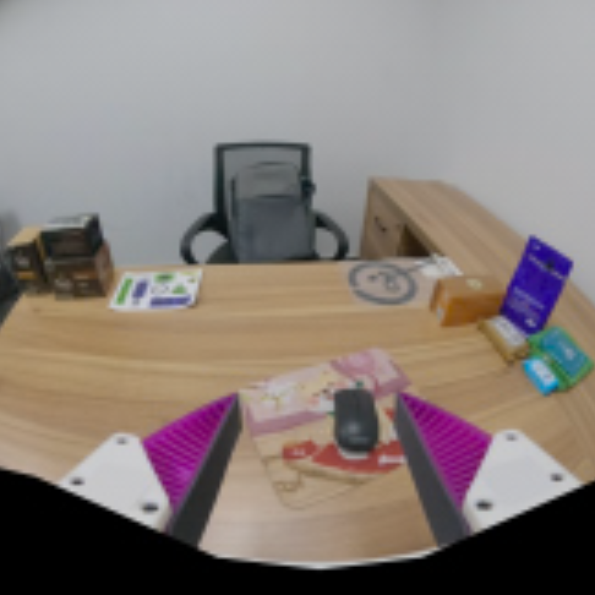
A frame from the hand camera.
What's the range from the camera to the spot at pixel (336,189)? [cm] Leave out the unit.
177.5

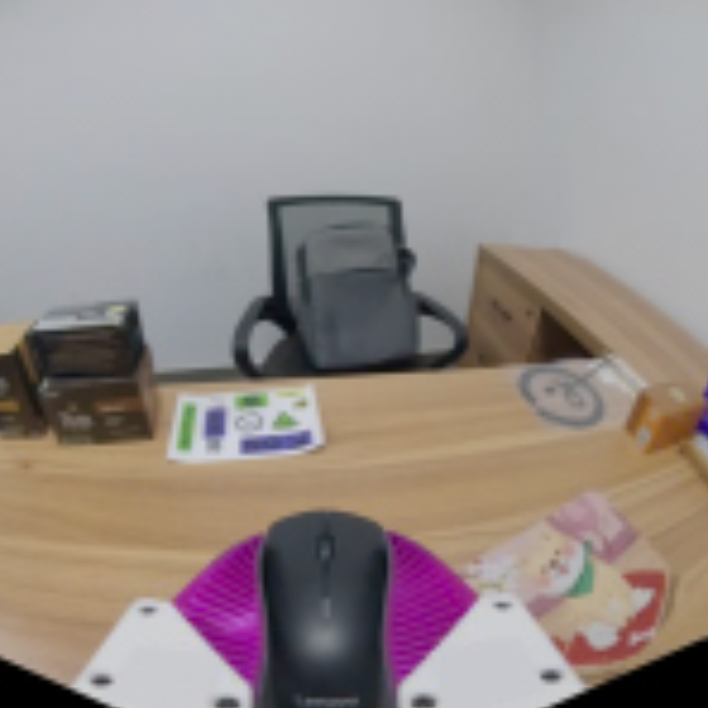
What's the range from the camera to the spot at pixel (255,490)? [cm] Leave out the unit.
44.0

